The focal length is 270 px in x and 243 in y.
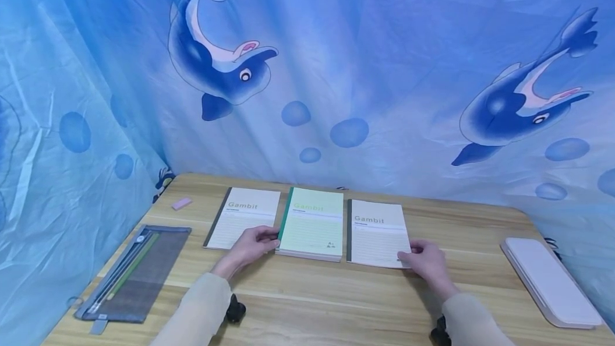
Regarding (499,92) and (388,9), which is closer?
(388,9)

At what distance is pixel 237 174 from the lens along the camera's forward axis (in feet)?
2.608

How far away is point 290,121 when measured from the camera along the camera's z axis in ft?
2.062

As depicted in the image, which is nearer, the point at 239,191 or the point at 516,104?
the point at 516,104

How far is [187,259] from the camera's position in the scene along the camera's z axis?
58.1 centimetres

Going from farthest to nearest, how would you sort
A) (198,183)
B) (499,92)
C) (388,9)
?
(198,183) > (499,92) > (388,9)

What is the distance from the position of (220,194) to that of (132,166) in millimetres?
218

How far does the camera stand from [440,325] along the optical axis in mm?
452

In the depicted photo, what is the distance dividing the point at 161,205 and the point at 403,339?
630 millimetres

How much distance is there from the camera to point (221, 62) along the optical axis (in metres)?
0.529

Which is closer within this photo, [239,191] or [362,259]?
[362,259]

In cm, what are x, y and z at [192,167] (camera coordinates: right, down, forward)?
(-34.1, -1.9, 79.9)

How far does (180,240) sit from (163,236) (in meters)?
0.043

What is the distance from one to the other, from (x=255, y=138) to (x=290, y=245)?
1.004 feet

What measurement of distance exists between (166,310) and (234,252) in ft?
0.547

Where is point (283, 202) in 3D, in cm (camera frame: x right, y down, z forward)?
(-6.3, 8.7, 71.1)

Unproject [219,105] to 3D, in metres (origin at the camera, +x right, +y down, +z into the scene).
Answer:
(-0.203, -0.173, 0.622)

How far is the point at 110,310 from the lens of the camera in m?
0.478

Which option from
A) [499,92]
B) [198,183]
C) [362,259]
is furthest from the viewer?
[198,183]

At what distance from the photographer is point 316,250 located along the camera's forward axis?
0.595 metres

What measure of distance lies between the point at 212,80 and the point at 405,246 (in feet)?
1.967

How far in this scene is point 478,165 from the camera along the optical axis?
0.655 meters

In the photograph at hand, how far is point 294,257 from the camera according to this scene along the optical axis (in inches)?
23.25
